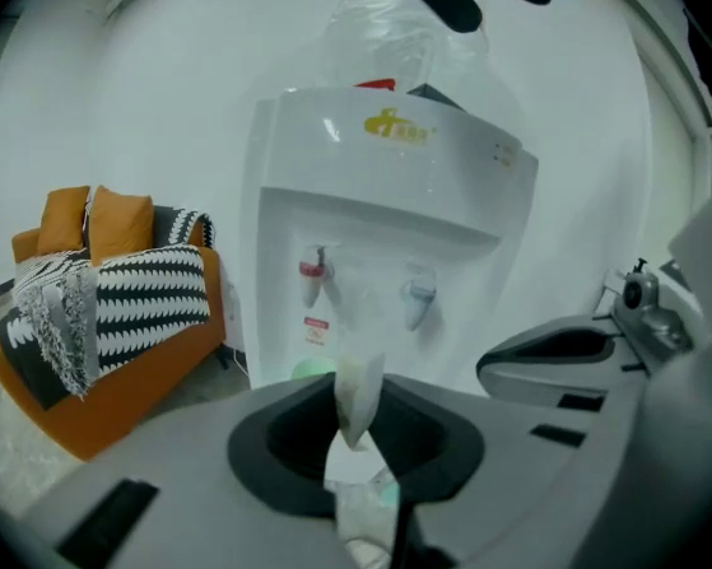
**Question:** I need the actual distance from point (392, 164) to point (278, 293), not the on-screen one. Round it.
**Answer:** 20 cm

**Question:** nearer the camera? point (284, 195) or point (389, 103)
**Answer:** Point (389, 103)

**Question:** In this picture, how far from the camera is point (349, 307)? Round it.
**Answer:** 23 cm

